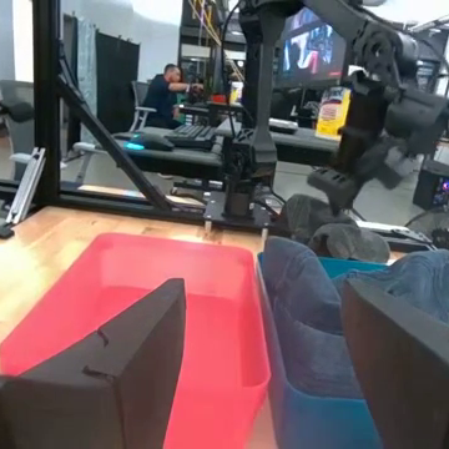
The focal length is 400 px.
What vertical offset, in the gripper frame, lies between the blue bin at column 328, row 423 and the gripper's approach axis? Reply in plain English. I'd say 16.4 cm down.
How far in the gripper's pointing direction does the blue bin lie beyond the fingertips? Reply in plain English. 11.1 cm.
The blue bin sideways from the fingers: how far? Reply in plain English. Close to 5.5 cm right.
